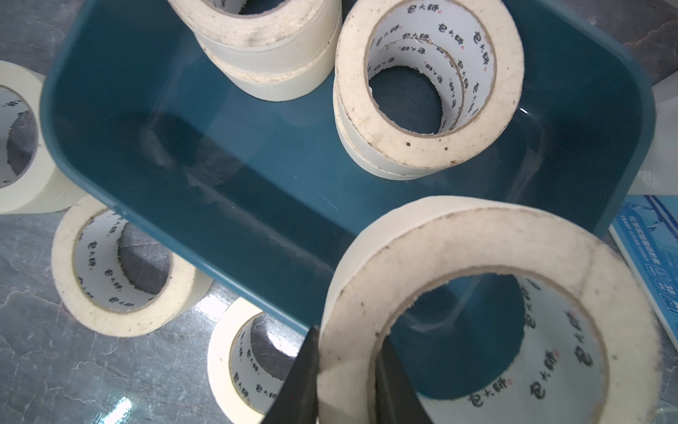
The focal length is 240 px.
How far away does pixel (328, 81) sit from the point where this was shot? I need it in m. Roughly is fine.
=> about 0.22 m
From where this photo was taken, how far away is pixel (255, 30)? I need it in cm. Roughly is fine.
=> about 15 cm
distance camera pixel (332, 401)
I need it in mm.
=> about 83 mm
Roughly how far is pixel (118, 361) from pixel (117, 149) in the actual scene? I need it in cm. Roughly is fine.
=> about 19 cm
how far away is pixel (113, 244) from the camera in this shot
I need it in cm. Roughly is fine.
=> about 22 cm
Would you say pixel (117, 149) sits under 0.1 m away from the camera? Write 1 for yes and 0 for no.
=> 0
